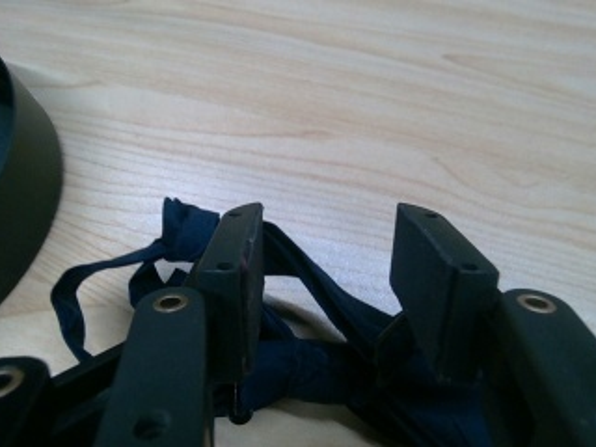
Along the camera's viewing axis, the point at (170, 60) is 196 millimeters out.
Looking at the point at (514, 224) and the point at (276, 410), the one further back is the point at (514, 224).
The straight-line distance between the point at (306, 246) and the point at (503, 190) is 79 millimeters.
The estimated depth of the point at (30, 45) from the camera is 205 millimeters.
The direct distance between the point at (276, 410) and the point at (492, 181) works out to 116 millimeters.
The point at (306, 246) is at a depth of 147 millimeters.
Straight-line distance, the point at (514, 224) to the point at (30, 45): 242 millimeters.
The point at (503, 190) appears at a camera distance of 156 millimeters.
